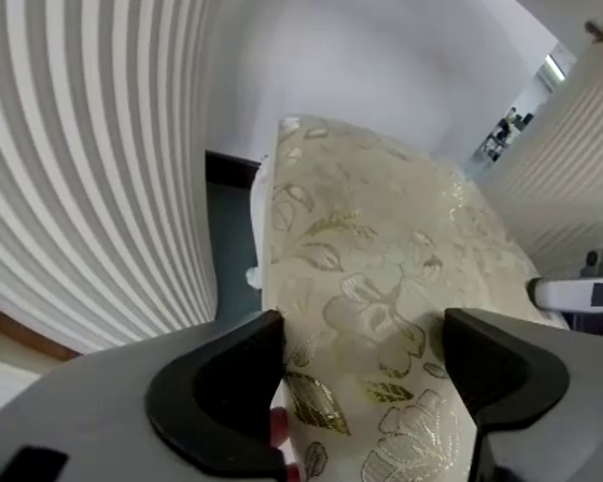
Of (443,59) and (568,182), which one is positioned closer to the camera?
(568,182)

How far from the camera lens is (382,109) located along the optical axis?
0.461 metres

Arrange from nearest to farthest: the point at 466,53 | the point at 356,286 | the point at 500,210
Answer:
the point at 356,286, the point at 500,210, the point at 466,53

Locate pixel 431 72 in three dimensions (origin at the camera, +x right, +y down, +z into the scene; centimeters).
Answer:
(28.1, -39.0, 36.6)

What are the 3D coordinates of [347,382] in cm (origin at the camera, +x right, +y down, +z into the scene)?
(1.4, 5.2, 7.5)

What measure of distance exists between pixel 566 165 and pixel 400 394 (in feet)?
1.080

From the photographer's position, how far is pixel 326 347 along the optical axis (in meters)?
0.081

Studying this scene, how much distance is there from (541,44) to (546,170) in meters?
0.504

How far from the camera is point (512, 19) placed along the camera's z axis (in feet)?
0.670

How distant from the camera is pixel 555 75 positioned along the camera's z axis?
6.195 ft

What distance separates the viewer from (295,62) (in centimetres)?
39.5

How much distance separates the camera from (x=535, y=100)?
2517 millimetres

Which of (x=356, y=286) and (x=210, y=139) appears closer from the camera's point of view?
(x=356, y=286)

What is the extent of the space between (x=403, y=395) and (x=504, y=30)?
2.307ft

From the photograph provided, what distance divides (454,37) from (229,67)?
0.512 m

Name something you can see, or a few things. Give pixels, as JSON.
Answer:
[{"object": "fluted pedestal", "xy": [47, 93]}]

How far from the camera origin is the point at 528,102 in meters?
2.607

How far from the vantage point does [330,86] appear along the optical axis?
430 millimetres
